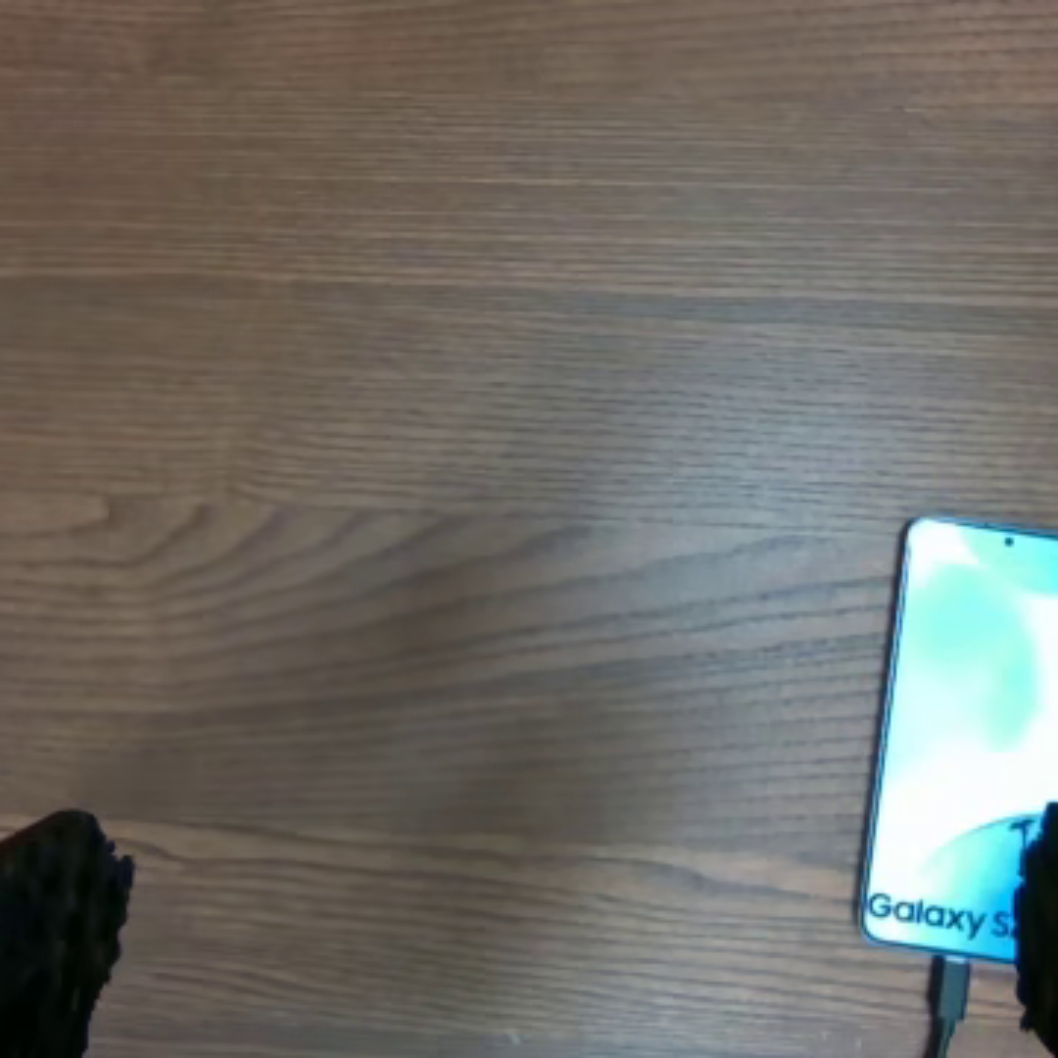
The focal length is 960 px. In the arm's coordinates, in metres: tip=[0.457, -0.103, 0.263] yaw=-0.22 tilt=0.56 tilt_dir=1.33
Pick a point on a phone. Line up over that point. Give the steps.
Phone: pixel (994, 648)
Going straight down, the gripper lands at: (570, 690)
Offset right in the picture ≈ 0.157 m
Offset up in the picture ≈ 0.017 m
Picture right, in the arm's axes = (cos(yaw), sin(yaw)) = (cos(-0.22), sin(-0.22)) = (0.976, -0.218)
Picture up, in the arm's axes = (-sin(yaw), cos(yaw)) = (0.218, 0.976)
Move = offset right · picture right + offset up · picture up = 0.157 · (0.976, -0.218) + 0.017 · (0.218, 0.976) = (0.157, -0.018) m
Goal = tip + move = (0.457, -0.103) + (0.157, -0.018) = (0.614, -0.121) m
Length of the move = √(0.157² + (-0.018)²) = 0.158 m
Lined up before the move (within 0.02 m)? 0.158 ≥ 0.02, so no
